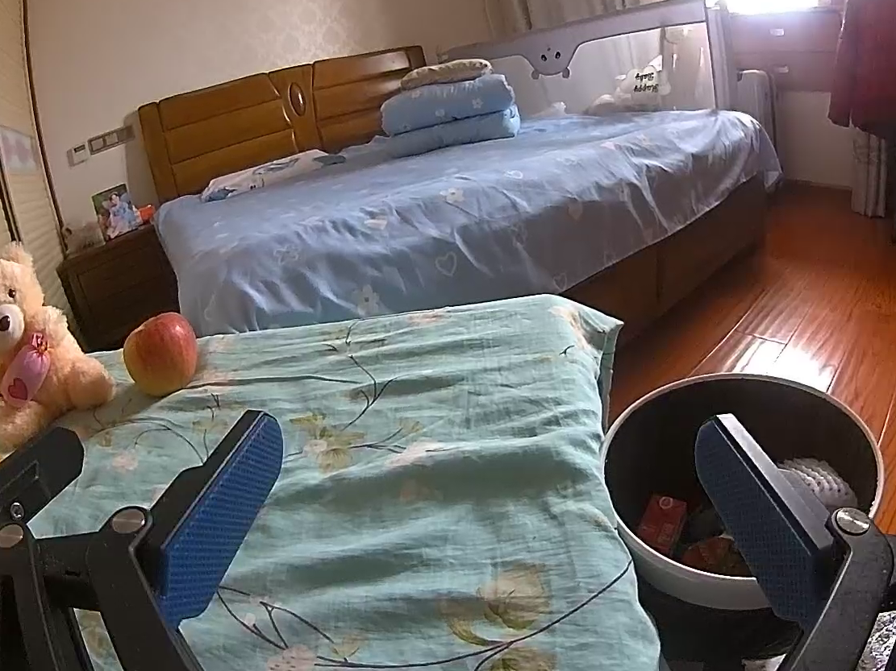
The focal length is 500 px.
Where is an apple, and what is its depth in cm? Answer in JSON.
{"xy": [159, 353], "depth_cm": 42.9}
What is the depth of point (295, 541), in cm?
25.5
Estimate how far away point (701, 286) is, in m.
1.47
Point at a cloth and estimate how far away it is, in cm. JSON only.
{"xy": [445, 102], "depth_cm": 180.8}
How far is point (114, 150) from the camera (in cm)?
194.2
